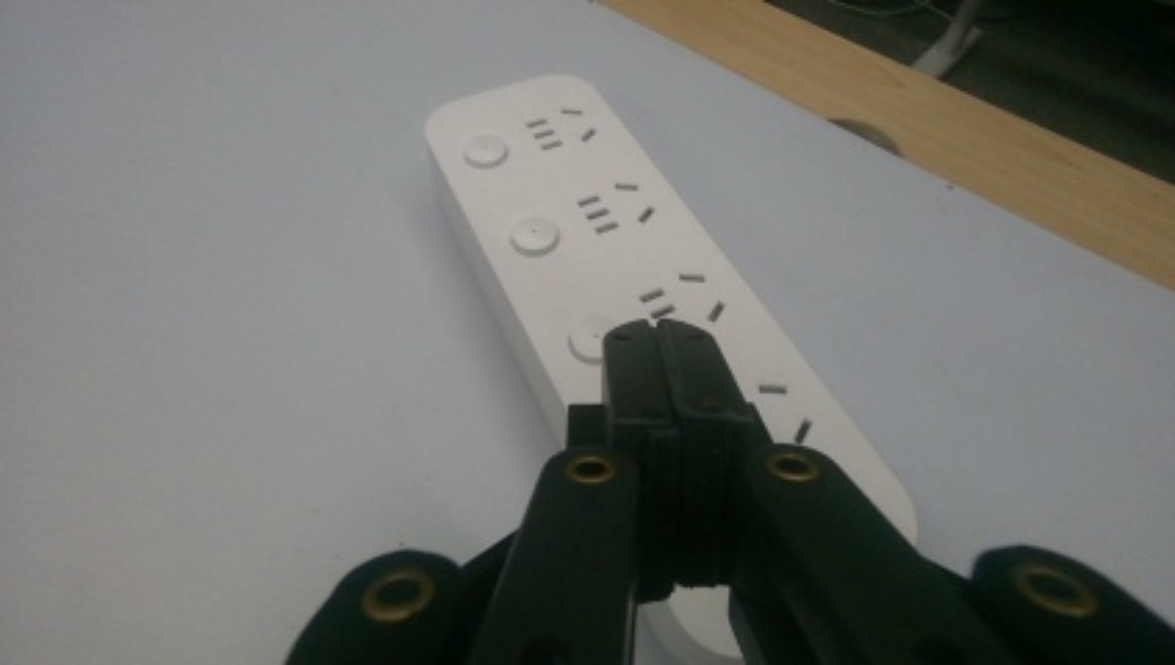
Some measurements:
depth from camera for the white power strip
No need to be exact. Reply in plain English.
Depth: 19 cm.
